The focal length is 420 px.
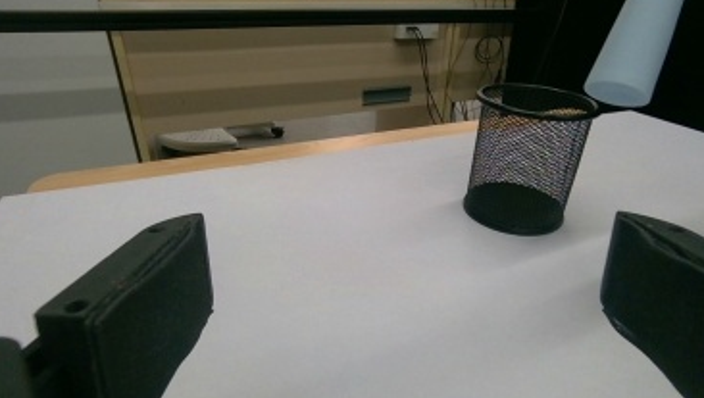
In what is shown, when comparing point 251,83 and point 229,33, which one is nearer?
point 229,33

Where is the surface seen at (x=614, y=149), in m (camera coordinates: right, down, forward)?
(0.314, -0.060, 0.490)

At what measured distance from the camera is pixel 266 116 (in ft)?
4.915

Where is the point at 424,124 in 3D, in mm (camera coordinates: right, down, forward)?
(314, -325, 1813)

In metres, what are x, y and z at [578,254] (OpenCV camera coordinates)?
(0.165, 0.041, 0.300)

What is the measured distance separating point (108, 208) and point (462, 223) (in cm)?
29.0

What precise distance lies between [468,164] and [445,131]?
0.175 m

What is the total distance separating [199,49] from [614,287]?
1412mm

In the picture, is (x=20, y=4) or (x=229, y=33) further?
(x=229, y=33)

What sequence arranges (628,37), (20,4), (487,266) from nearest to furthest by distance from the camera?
(628,37) < (487,266) < (20,4)

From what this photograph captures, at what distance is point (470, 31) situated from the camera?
1.628 meters

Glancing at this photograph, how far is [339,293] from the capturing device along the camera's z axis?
259 mm

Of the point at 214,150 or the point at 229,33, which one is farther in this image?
the point at 214,150

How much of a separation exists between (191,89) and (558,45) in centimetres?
116.6

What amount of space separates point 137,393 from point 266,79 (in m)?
1.460

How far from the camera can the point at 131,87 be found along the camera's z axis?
127.7 cm

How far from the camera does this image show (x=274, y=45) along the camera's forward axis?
1386 millimetres

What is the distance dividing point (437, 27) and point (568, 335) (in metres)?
1.526

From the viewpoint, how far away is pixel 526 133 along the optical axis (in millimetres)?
286

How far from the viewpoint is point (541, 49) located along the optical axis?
1.334 m

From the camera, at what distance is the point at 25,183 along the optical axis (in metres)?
1.236

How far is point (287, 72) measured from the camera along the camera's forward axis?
1448 mm

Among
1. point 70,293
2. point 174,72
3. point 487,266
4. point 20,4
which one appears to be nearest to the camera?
point 70,293
